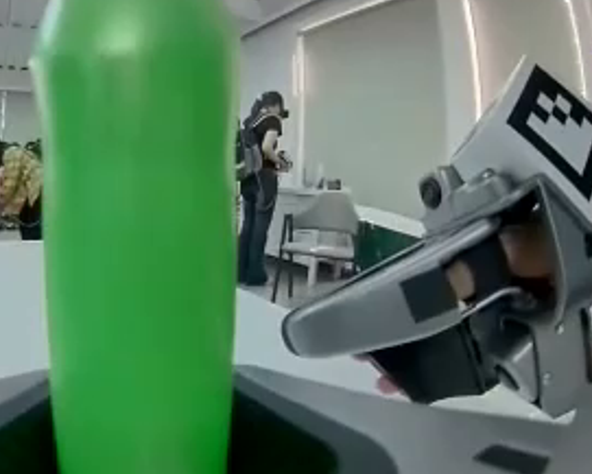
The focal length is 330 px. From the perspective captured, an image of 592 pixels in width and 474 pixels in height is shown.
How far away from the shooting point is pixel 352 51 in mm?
3245

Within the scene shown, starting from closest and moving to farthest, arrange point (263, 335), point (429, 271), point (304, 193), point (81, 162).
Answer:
point (81, 162) → point (429, 271) → point (263, 335) → point (304, 193)

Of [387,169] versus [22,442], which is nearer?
[22,442]

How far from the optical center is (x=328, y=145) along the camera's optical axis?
141.81 inches

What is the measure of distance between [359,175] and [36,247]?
303.6 centimetres

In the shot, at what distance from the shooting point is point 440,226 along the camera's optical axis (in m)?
0.215

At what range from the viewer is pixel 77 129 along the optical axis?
53 millimetres

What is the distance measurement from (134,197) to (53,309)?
32mm

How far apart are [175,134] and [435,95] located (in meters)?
3.304

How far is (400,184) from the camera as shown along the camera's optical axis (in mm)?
3217

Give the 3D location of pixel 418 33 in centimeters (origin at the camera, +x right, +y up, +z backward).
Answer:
(121.3, 171.8, -284.7)

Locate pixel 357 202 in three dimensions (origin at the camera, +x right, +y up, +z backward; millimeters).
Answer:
(609, 338, -3499)

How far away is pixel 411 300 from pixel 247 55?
453.1 cm

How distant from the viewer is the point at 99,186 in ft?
0.182

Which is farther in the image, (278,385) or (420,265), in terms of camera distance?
(420,265)

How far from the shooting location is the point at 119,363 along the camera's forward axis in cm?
6.0

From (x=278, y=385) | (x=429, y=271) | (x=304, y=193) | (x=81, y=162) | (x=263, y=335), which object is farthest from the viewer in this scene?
(x=304, y=193)

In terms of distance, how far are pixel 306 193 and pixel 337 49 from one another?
1624 mm

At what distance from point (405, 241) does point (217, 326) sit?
2.329m

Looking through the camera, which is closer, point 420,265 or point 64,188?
point 64,188

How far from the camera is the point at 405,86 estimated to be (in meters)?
3.025

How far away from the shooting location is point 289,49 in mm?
3598

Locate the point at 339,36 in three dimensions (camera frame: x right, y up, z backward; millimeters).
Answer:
(586, 2020, -3286)
